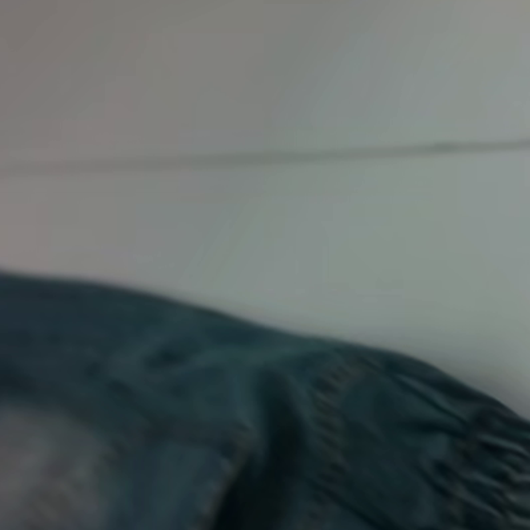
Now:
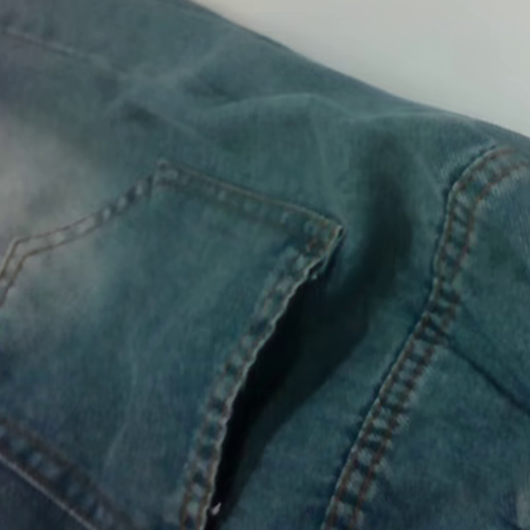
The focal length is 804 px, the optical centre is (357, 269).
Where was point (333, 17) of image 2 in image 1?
[264, 290]
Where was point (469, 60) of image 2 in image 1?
[358, 301]
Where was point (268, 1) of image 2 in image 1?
[218, 289]
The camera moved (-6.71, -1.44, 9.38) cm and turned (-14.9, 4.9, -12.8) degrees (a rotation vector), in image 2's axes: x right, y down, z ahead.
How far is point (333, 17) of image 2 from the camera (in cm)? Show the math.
Same point in image 1: (264, 290)
Lens distortion: small
Corrected for the turn = (264, 290) rotated by (14.9, -4.9, 12.8) degrees = (211, 47)
Shift in x = 211 - 333 = -122 px
Pixels from centre = 211 - 357 = -146 px
Depth = (focal length * move right - pixels from centre * move ahead) / shift = (804 * (-6.71) - (-146) * 9.38) / (-122) = (-5394.84 - (-1369.48)) / (-122) = -4025.36 / (-122) = 33.0 cm
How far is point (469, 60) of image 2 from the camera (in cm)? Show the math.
Same point in image 1: (358, 301)
Lens distortion: small
Corrected for the turn = (358, 301) rotated by (14.9, -4.9, 12.8) degrees = (305, 82)
Shift in x = 305 - 469 = -164 px
Pixels from centre = 305 - 357 = -52 px
Depth = (focal length * move right - pixels from centre * move ahead) / shift = (804 * (-6.71) - (-52) * 9.38) / (-164) = (-5394.84 - (-487.76)) / (-164) = -4907.08 / (-164) = 29.9 cm
